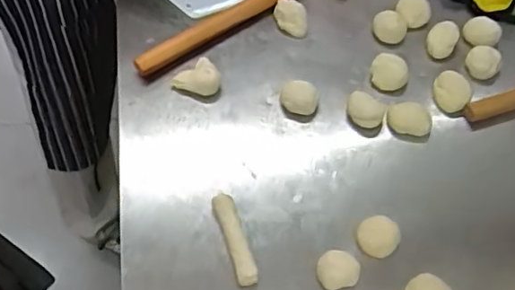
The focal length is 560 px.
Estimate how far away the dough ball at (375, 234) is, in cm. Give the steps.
Edge pixels: (356, 236), (400, 236)
True span ≈ 5.4 cm
Span in pixels = 400 - 356 = 44 px
Depth = focal length * true span / span in pixels = 560 * 5.4 / 44 = 68.7 cm
